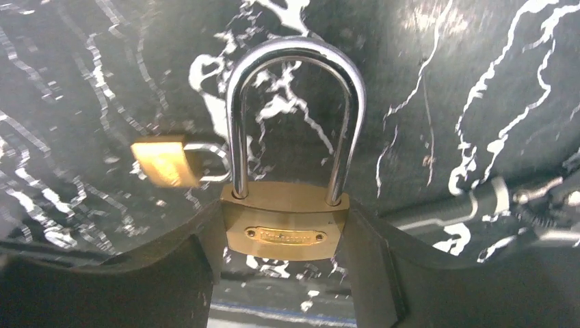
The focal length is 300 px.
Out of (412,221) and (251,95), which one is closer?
(251,95)

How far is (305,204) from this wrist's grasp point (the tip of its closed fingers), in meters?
0.03

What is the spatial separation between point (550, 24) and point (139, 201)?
0.946 ft

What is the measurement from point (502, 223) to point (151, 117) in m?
0.24

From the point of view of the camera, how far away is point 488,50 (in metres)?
0.13

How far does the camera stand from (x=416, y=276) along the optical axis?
0.06 meters

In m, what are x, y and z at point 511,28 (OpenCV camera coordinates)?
(0.092, -0.058, 0.122)

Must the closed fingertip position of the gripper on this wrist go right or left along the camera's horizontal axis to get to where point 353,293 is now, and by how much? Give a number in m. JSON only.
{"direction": "right", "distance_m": 0.028}

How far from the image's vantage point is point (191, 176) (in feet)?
0.63

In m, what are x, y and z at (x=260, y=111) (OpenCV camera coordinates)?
(-0.017, -0.032, 0.170)

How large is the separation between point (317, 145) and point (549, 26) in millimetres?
117

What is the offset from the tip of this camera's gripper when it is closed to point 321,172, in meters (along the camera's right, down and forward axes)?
(0.022, -0.015, 0.047)

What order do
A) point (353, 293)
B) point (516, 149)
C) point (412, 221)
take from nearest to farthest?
point (353, 293)
point (516, 149)
point (412, 221)

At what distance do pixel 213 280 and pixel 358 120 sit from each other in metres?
0.08

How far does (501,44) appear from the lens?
0.415 ft

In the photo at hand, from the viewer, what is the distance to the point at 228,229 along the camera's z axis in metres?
0.13

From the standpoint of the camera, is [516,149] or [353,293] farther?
[516,149]

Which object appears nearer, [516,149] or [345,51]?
[345,51]

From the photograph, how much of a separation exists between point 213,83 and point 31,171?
20.6 centimetres

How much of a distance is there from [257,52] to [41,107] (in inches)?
7.40

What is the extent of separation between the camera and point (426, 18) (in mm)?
124

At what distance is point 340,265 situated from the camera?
27.9 cm

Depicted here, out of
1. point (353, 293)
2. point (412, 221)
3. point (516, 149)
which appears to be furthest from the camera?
point (412, 221)

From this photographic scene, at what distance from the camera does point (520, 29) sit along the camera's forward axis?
4.79 inches

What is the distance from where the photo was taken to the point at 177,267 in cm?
7.4

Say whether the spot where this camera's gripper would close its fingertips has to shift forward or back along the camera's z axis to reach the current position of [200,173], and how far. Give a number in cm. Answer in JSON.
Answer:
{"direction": "forward", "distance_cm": 5.0}

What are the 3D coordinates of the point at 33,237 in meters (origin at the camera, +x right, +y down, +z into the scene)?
(-0.307, 0.084, 0.349)
